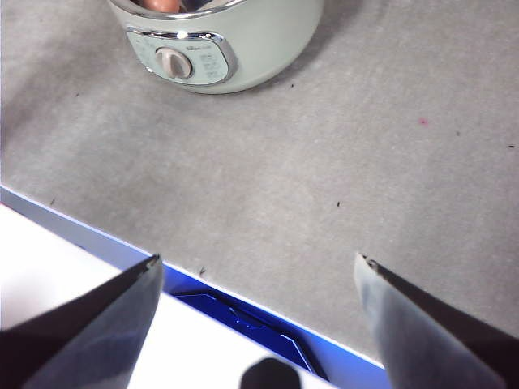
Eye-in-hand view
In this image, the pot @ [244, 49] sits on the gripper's left.
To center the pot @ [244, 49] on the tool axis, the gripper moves 2 centimeters left and 7 centimeters up.
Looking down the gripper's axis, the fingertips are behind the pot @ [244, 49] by 29 centimeters.
